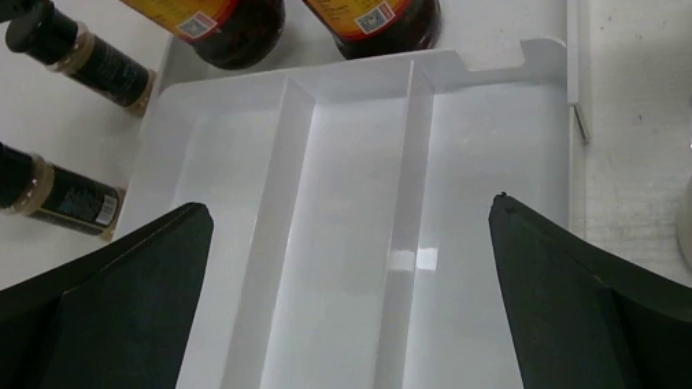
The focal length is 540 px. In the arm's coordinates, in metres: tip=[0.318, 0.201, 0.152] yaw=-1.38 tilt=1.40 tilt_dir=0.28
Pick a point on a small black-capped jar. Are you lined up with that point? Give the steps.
Small black-capped jar: at (55, 40)
Spot straight below the gripper: (484, 301)
Error right in the image ≈ -0.238 m
Error up in the image ≈ 0.174 m
Image right, in the arm's axes = (cos(yaw), sin(yaw)) = (cos(-1.38), sin(-1.38)) = (0.190, -0.982)
Image up, in the arm's axes = (-sin(yaw), cos(yaw)) = (0.982, 0.190)
Move = error right * image right + error up * image up = -0.238 * (0.190, -0.982) + 0.174 * (0.982, 0.190) = (0.126, 0.267) m
New position = tip + move = (0.318, 0.201) + (0.126, 0.267) = (0.444, 0.468) m
Distance to move = sqrt(0.126^2 + 0.267^2) = 0.295 m
Lined up (within 0.02 m)? 0.295 >= 0.02, so no
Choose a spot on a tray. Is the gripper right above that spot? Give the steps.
Tray: at (351, 343)
Spot straight below the gripper: (484, 301)
Error right in the image ≈ -0.070 m
Error up in the image ≈ -0.013 m
Image right, in the arm's axes = (cos(yaw), sin(yaw)) = (cos(-1.38), sin(-1.38)) = (0.190, -0.982)
Image up, in the arm's axes = (-sin(yaw), cos(yaw)) = (0.982, 0.190)
Move = error right * image right + error up * image up = -0.070 * (0.190, -0.982) + (-0.013) * (0.982, 0.190) = (-0.026, 0.066) m
New position = tip + move = (0.318, 0.201) + (-0.026, 0.066) = (0.292, 0.267) m
Distance to move = sqrt((-0.026)^2 + 0.066^2) = 0.071 m
Lined up (within 0.02 m)? 0.071 >= 0.02, so no
